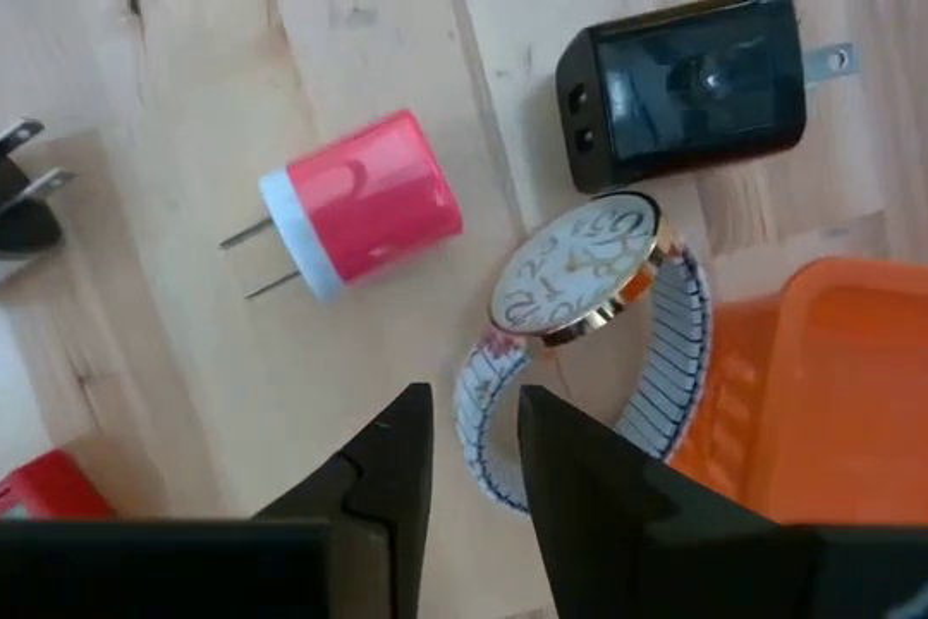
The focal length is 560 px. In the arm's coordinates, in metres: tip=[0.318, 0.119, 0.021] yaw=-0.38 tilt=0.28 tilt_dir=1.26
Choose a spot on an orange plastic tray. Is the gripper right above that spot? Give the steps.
Orange plastic tray: at (836, 396)
Where the gripper would land: (473, 398)
Error right in the picture ~ 0.094 m
Error up in the picture ~ -0.004 m
Picture right, in the arm's axes = (cos(yaw), sin(yaw)) = (cos(-0.38), sin(-0.38)) = (0.929, -0.371)
Picture up, in the arm's axes = (-sin(yaw), cos(yaw)) = (0.371, 0.929)
Move = error right * picture right + error up * picture up = 0.094 * (0.929, -0.371) + (-0.004) * (0.371, 0.929) = (0.086, -0.039) m
Target = tip + move = (0.318, 0.119) + (0.086, -0.039) = (0.404, 0.080) m
Length of the move = sqrt(0.086**2 + (-0.039)**2) = 0.094 m
Lined up (within 0.02 m)? 0.094 >= 0.02, so no
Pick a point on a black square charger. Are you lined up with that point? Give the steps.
Black square charger: at (683, 86)
Where the gripper would land: (473, 398)
Error right in the picture ~ 0.038 m
Error up in the picture ~ 0.061 m
Picture right, in the arm's axes = (cos(yaw), sin(yaw)) = (cos(-0.38), sin(-0.38)) = (0.929, -0.371)
Picture up, in the arm's axes = (-sin(yaw), cos(yaw)) = (0.371, 0.929)
Move = error right * picture right + error up * picture up = 0.038 * (0.929, -0.371) + 0.061 * (0.371, 0.929) = (0.058, 0.043) m
Target = tip + move = (0.318, 0.119) + (0.058, 0.043) = (0.376, 0.162) m
Length of the move = sqrt(0.058**2 + 0.043**2) = 0.072 m
Lined up (within 0.02 m)? 0.072 >= 0.02, so no
